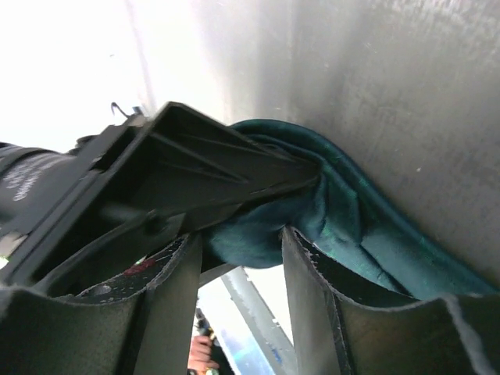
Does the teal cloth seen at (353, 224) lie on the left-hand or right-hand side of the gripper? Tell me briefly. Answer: Going by the photo, right.
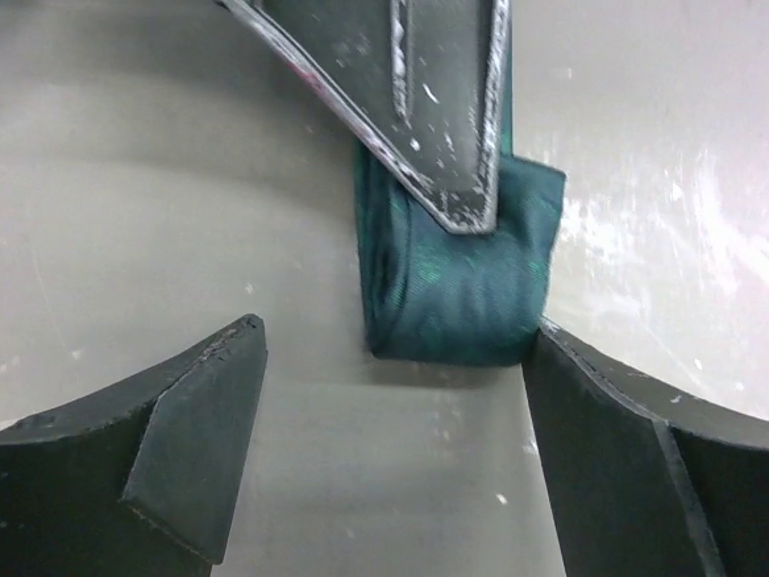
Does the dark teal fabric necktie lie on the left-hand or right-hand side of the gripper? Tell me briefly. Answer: Going by the photo, right.
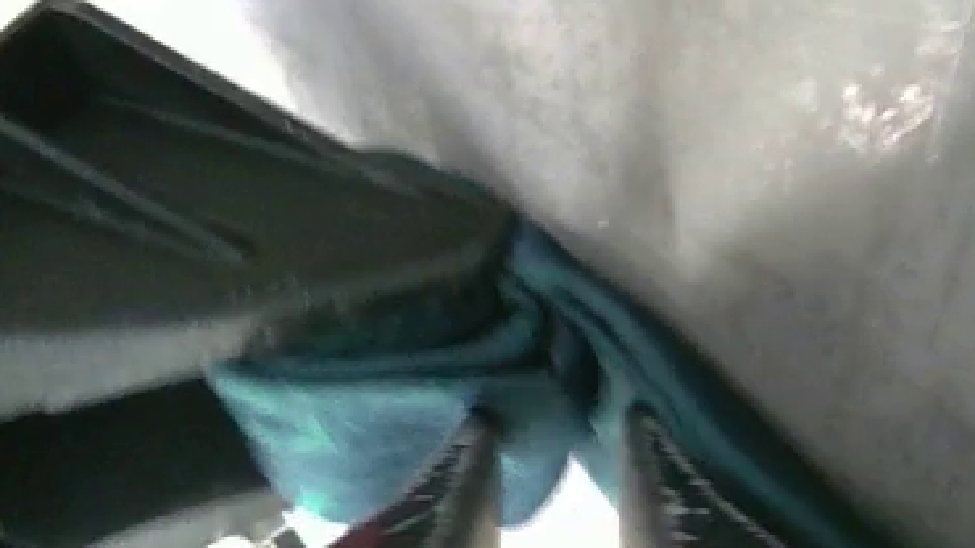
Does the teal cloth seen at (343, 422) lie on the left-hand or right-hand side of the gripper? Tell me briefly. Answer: Going by the photo, left.
